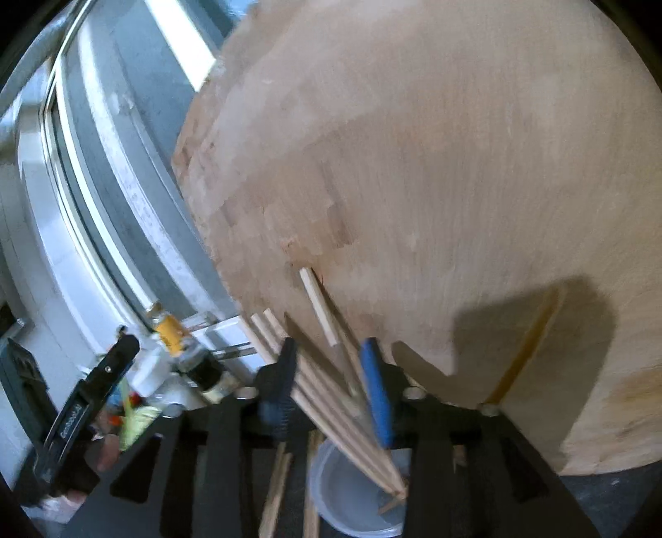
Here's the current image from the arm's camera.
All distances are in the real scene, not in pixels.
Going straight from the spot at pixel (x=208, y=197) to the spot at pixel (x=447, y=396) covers 0.257 m.
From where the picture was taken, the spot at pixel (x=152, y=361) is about 0.322 m away.
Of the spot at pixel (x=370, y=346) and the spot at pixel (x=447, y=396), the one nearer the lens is the spot at pixel (x=370, y=346).
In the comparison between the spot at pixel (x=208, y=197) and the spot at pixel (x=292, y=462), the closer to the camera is the spot at pixel (x=208, y=197).
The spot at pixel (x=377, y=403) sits 0.083 m from the camera.
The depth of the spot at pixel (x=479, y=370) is 0.112 m.
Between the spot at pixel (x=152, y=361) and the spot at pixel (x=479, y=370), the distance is 0.432 m.
